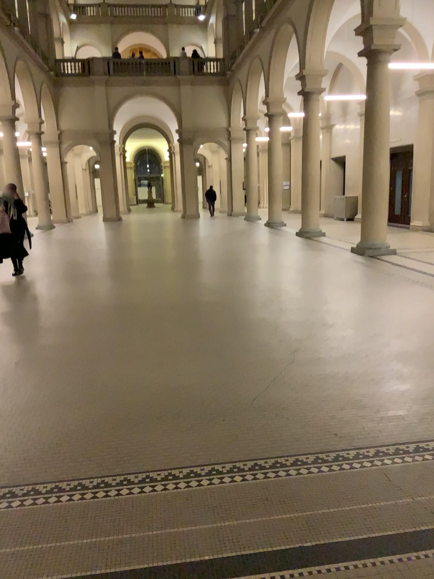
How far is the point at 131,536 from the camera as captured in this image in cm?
222

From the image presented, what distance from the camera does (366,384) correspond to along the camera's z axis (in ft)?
12.3

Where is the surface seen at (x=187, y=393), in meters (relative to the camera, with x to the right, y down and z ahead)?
(-0.22, 0.86, 3.73)

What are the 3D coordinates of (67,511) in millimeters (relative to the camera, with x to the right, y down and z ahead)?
(-741, 1139, 2400)

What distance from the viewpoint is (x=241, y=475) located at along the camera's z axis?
2.66 m

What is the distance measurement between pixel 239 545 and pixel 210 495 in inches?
15.1

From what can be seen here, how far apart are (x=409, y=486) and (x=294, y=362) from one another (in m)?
1.85

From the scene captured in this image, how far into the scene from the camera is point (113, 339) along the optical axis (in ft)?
16.3

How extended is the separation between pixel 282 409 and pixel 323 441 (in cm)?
49

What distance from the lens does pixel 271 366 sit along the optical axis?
13.8ft

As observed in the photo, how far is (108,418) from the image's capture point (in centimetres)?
335

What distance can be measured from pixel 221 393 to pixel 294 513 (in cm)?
145

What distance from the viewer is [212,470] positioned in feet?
8.89

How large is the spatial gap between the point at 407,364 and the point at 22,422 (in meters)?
3.09

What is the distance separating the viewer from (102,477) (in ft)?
8.75

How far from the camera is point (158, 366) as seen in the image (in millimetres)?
4270

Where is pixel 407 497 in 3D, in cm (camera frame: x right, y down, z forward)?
(96, 108, 241)
